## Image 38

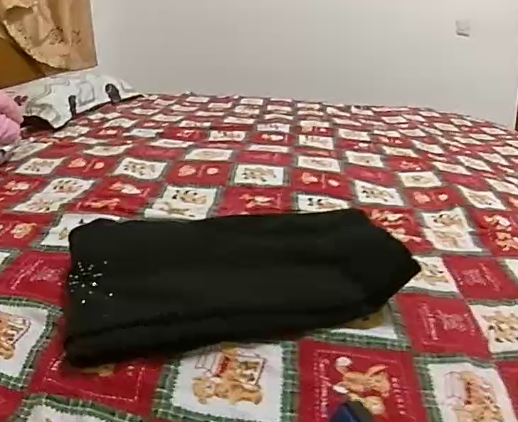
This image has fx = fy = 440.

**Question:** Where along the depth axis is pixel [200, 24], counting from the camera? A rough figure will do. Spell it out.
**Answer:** two thousand two hundred fourteen millimetres

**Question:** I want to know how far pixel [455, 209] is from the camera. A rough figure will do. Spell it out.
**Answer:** six hundred forty-two millimetres

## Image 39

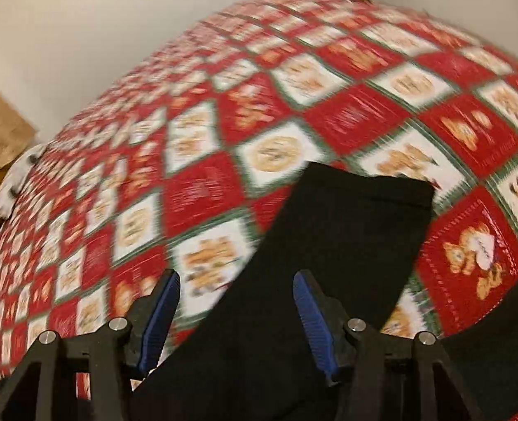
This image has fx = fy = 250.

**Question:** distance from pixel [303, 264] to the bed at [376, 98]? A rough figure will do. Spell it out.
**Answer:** two hundred thirteen millimetres

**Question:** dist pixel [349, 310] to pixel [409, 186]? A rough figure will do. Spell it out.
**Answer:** one hundred eleven millimetres

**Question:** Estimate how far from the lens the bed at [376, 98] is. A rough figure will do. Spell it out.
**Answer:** two hundred fifty-five millimetres

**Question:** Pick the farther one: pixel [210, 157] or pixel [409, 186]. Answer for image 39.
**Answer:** pixel [210, 157]

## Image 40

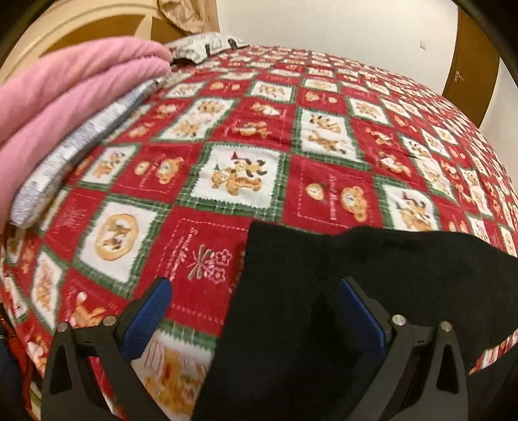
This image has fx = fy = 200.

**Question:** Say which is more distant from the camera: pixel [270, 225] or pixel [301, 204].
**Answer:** pixel [301, 204]

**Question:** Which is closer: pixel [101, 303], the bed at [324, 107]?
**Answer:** pixel [101, 303]

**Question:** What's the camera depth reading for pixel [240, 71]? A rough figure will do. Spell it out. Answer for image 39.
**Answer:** four hundred twenty-five millimetres

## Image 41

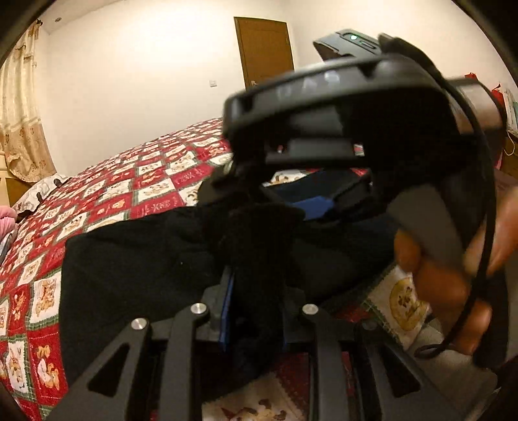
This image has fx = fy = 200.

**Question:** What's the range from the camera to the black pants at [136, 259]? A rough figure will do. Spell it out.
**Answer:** one hundred fifty-seven millimetres

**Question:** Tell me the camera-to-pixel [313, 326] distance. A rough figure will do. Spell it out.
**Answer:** sixty-nine millimetres

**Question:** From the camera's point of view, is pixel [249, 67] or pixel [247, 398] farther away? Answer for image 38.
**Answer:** pixel [249, 67]

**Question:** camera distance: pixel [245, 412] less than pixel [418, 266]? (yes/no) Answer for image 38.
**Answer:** yes

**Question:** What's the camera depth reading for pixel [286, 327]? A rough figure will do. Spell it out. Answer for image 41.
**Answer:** seventy-one millimetres

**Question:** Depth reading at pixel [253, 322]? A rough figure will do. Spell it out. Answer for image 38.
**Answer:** three hundred sixteen millimetres

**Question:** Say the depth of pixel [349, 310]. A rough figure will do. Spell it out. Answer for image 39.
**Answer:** one hundred fifty-six millimetres

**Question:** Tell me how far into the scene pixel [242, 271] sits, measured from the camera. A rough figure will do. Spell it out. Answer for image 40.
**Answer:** one hundred thirty-one millimetres

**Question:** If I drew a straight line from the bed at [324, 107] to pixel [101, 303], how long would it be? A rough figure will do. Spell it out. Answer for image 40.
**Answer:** four hundred twelve millimetres

